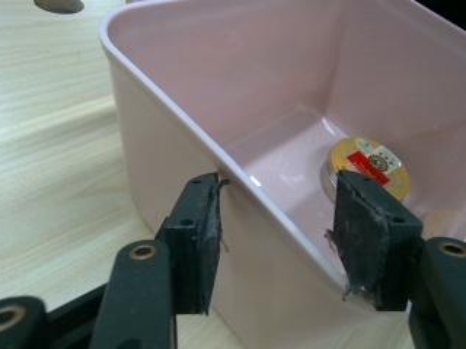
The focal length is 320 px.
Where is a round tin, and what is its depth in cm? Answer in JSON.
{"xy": [357, 154], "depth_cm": 28.2}
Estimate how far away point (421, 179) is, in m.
0.27
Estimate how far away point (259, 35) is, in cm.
24.1
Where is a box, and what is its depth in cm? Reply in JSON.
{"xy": [252, 80], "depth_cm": 26.5}
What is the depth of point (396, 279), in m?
0.07
